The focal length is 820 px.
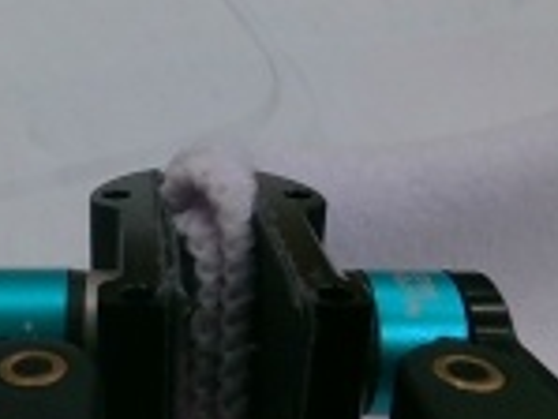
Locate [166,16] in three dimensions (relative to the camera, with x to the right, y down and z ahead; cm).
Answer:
(-3.1, -5.3, 22.1)

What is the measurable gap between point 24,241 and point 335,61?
4.52 inches

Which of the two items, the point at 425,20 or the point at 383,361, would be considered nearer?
the point at 383,361

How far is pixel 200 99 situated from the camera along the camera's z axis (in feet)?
0.671

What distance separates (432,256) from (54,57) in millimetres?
99

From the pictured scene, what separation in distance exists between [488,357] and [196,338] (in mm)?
32

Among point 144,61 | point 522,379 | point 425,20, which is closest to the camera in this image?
point 522,379

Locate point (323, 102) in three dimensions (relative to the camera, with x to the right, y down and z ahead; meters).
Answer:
(0.011, -0.029, 0.223)

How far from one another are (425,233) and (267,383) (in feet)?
0.323

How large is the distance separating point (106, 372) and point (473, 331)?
0.035 meters

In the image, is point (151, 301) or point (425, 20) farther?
point (425, 20)

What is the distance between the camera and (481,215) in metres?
0.187

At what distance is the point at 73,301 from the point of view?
0.259ft

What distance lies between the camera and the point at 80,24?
0.204 m

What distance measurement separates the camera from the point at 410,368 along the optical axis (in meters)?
0.073

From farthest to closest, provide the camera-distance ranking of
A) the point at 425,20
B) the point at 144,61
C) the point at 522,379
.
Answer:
the point at 425,20, the point at 144,61, the point at 522,379

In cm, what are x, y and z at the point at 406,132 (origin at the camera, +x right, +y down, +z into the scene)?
(3.3, -2.1, 23.0)

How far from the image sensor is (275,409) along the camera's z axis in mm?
85

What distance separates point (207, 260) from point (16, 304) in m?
0.025

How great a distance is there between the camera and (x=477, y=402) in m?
0.069

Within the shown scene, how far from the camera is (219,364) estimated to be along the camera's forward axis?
9.2cm

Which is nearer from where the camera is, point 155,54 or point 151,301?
point 151,301

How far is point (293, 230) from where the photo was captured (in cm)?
9.2
